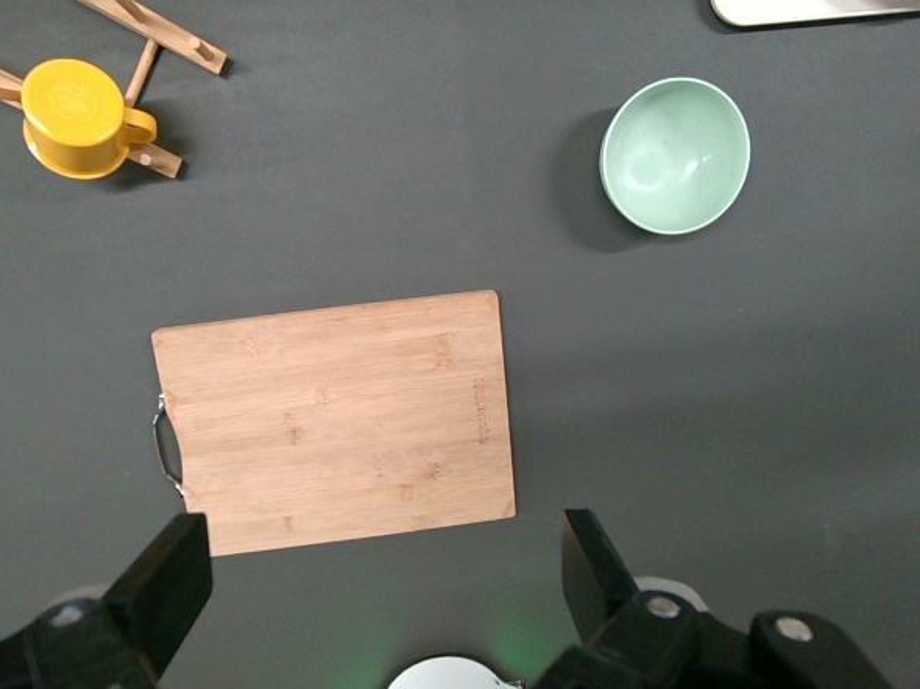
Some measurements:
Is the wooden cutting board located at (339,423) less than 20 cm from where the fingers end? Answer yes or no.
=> No.
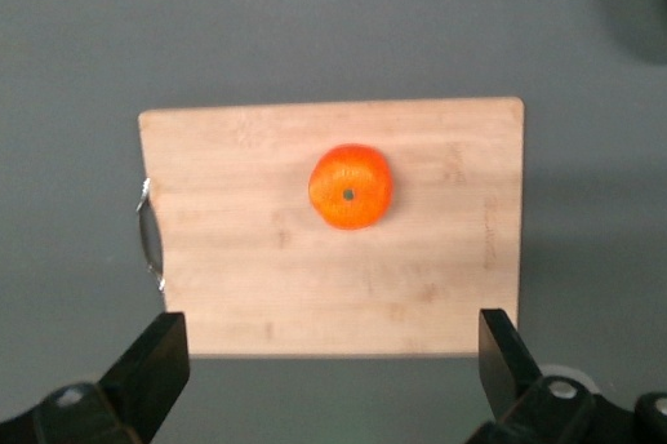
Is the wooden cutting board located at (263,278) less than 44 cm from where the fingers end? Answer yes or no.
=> Yes.
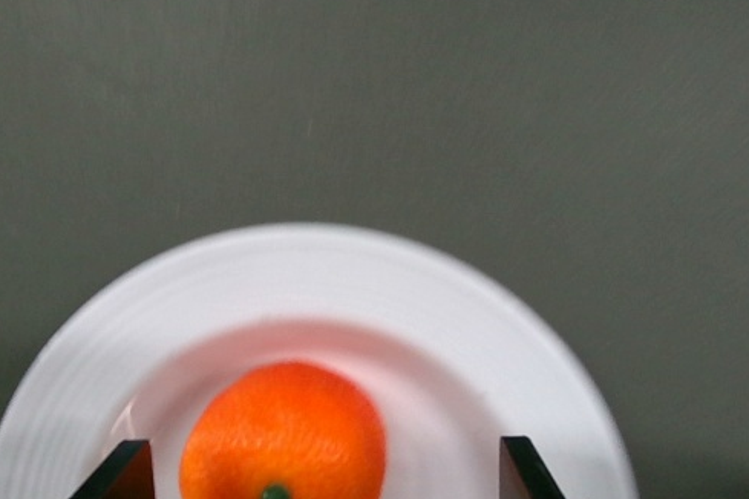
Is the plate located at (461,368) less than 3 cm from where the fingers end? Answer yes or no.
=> No.
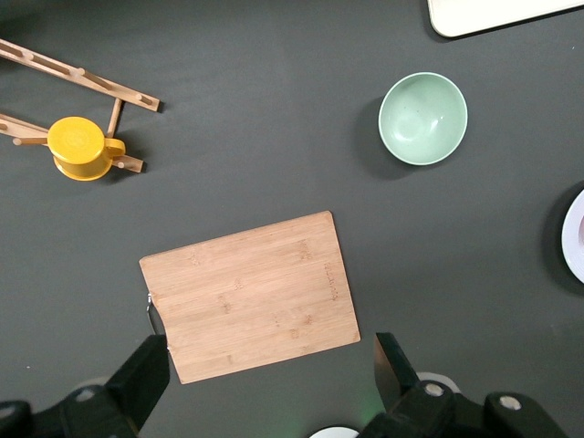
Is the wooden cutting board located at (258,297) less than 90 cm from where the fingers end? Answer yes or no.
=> Yes.
